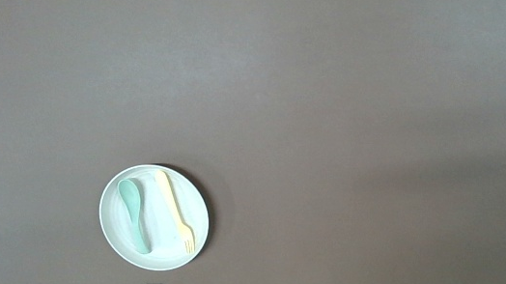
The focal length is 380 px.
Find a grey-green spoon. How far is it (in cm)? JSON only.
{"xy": [127, 189], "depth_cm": 66.9}
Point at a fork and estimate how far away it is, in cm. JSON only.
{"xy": [185, 235], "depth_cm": 68.4}
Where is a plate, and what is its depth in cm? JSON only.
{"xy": [168, 254], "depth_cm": 69.8}
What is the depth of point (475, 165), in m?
0.635
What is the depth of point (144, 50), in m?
0.622
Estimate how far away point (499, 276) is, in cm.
67.4
